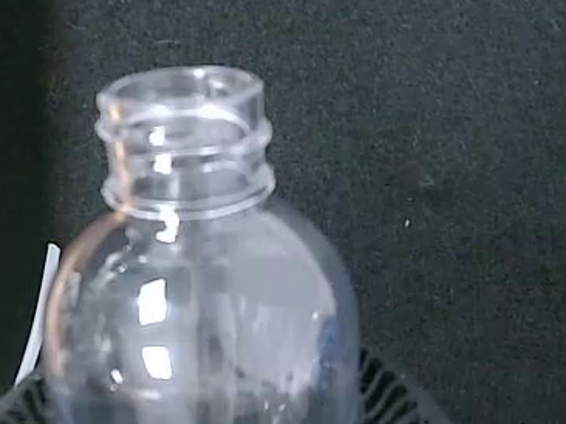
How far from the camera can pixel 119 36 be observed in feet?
0.65

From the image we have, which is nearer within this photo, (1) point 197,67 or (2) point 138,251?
(2) point 138,251

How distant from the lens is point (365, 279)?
0.18 meters

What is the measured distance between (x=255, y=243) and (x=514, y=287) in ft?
0.30

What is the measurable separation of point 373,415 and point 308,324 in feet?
0.09

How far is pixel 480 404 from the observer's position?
0.583 ft

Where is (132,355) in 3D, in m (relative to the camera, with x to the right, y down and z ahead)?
(-0.025, 0.024, 0.115)

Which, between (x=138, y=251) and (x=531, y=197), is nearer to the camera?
(x=138, y=251)

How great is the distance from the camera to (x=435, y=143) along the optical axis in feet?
0.64

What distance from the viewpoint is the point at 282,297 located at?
0.12 metres

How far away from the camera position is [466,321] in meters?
0.18

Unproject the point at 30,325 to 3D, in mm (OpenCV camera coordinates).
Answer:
(-65, 29, 174)

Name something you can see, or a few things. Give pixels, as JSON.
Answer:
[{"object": "clear bottle", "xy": [190, 288]}]

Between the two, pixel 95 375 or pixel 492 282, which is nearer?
pixel 95 375

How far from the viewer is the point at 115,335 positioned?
11.7 cm

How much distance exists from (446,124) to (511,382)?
7.0 centimetres

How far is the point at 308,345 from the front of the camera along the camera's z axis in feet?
0.41

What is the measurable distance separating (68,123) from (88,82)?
13 millimetres
